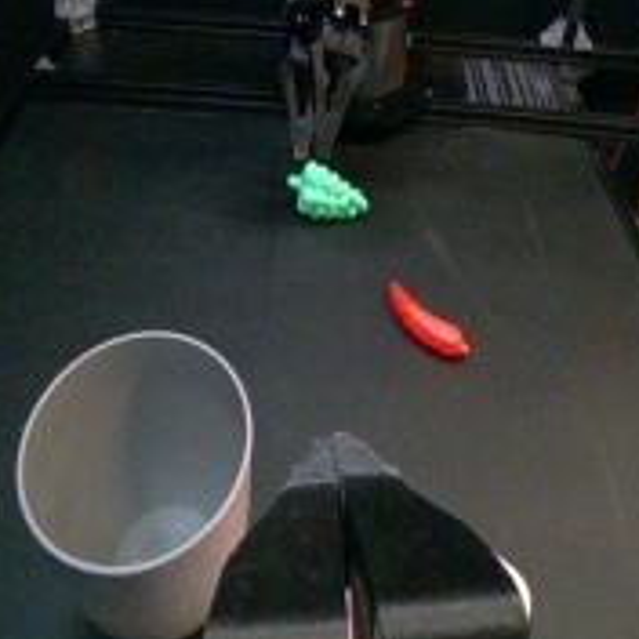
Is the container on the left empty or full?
Empty
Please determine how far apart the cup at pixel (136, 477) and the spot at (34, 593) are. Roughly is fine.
Around 0.09 meters.
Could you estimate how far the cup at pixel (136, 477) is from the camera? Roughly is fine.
0.38 meters.
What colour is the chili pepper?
Red
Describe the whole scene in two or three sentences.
A dark, flat work surface holds a cup on the left, a toy shaped like a bunch of grapes near the top, and a toy chili pepper to the right of the middle. A gripper reaches in from the bottom edge, and another robotic gripper is at the far side, just behind the grape toy.
